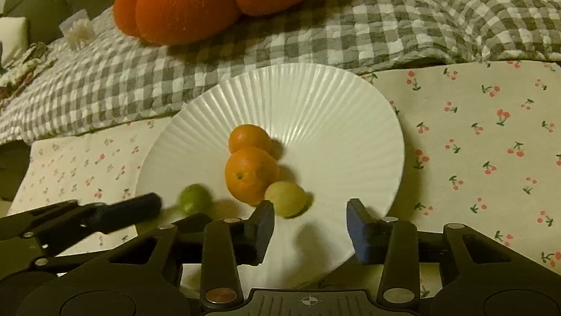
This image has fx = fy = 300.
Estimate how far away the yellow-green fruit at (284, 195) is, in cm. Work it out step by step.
Physical size ≈ 2.6 cm
Opposite edges: (274, 182), (298, 213)
Apparent size = √((298 − 274)² + (213 − 182)²) = 39 px
Distance = focal length × physical size / apparent size = 300 × 2.6 / 39 = 20.0 cm
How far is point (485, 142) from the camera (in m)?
0.218
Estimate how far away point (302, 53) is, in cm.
30.5
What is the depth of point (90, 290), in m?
0.048
